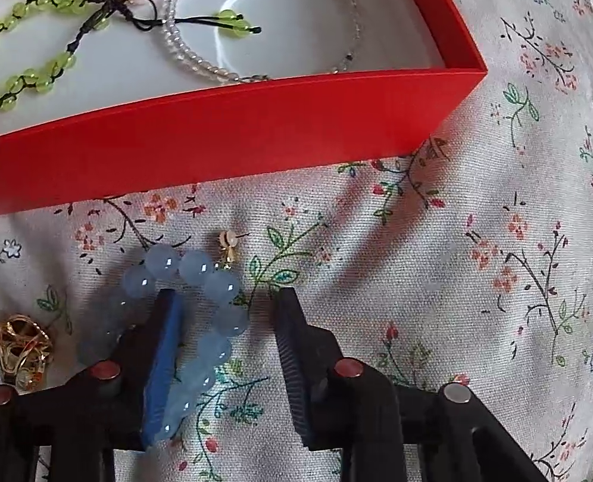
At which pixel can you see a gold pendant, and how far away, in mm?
[22,341], 109 mm

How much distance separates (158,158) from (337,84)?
0.180ft

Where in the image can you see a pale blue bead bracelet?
(231,319)

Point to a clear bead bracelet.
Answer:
(264, 13)

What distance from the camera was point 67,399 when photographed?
0.206ft

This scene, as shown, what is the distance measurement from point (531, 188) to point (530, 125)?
0.102 ft

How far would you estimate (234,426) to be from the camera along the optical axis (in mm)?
117

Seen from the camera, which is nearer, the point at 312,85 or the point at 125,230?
the point at 312,85

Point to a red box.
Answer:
(180, 144)

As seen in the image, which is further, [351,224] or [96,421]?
[351,224]

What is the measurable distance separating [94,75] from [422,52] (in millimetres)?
101

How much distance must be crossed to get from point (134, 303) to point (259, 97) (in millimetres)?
83

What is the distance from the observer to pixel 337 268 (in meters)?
0.126

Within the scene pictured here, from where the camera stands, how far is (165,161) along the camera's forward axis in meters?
0.101

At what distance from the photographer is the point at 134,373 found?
0.075m

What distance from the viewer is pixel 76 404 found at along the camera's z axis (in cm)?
6.2

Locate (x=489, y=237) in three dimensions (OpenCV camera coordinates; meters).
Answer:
(0.074, 0.000, 0.126)

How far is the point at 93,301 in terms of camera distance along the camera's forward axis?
0.116 metres

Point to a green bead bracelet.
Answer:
[21, 55]

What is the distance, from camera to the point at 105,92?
0.092m

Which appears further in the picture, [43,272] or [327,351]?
[43,272]

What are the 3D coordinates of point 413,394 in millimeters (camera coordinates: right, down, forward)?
(28, 36, 78)
